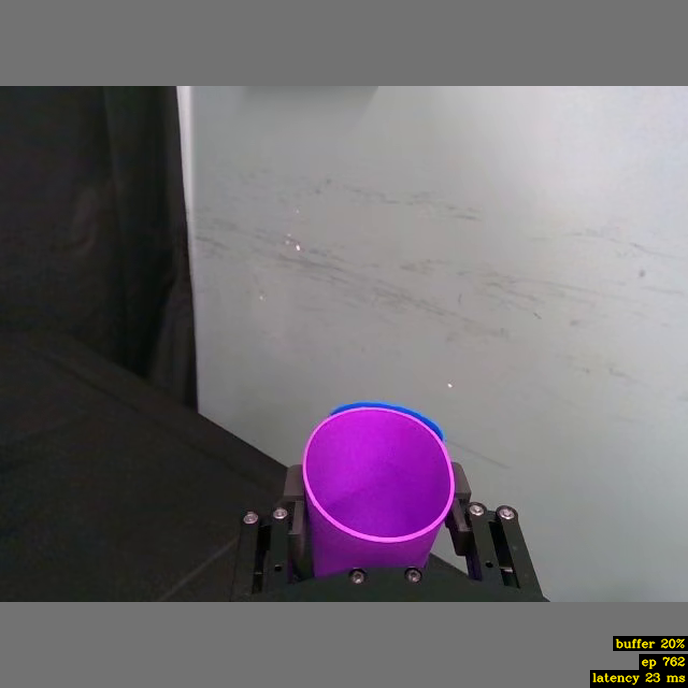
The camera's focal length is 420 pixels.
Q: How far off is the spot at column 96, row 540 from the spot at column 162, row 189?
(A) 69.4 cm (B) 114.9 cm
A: A
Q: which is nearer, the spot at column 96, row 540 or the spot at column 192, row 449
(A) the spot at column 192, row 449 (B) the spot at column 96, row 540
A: B
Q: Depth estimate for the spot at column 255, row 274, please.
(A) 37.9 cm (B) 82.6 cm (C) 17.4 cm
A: B
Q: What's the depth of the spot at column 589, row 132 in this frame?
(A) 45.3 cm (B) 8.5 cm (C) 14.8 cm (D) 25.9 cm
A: A
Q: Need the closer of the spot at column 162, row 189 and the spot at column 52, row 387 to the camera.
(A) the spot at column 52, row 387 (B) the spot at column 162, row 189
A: A
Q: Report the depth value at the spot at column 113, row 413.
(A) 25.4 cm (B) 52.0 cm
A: B
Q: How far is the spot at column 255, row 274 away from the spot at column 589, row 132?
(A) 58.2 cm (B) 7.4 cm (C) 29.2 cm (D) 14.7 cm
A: A
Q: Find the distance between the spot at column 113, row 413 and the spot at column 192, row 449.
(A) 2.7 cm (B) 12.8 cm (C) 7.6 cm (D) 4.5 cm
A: B
